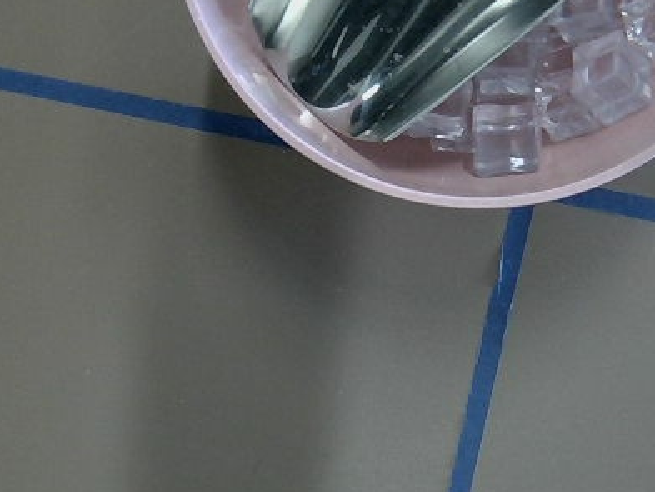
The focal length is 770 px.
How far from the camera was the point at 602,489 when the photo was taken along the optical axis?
34.1 cm

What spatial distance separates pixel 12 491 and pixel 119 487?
0.172 ft

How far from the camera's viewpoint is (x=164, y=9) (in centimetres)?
35.6

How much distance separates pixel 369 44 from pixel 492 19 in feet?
0.149

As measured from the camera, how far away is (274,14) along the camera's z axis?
0.932ft

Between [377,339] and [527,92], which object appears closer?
[527,92]

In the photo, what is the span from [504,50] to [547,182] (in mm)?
48

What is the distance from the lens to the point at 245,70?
0.874 ft

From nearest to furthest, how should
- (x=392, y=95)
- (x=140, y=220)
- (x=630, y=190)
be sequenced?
(x=392, y=95) → (x=630, y=190) → (x=140, y=220)

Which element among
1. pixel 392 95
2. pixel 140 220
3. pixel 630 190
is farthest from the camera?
pixel 140 220

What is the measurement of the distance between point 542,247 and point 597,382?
0.216 ft

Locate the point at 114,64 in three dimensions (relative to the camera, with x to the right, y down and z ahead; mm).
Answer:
(-97, -83, 360)

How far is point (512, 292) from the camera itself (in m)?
0.342

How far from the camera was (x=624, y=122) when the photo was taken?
28.2 centimetres

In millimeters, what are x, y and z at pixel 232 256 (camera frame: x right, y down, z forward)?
(-44, 5, 357)

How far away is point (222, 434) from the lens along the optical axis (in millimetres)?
360

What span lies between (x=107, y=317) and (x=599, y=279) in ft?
0.741

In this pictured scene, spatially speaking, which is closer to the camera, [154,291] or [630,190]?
[630,190]

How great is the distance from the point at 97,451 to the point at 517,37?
0.864 ft

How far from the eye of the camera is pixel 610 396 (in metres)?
0.339

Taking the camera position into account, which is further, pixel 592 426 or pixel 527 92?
pixel 592 426

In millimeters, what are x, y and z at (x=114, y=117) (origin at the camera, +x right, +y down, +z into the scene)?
(-98, -59, 361)

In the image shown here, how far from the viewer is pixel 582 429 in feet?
1.119
